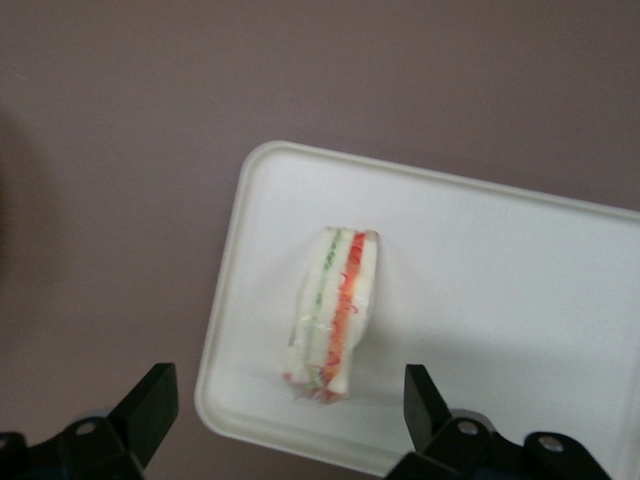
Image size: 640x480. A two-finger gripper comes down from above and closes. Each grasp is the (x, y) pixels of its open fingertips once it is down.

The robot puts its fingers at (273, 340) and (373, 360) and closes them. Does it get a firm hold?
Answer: Yes

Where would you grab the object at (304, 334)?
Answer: [[282, 313], [381, 325]]

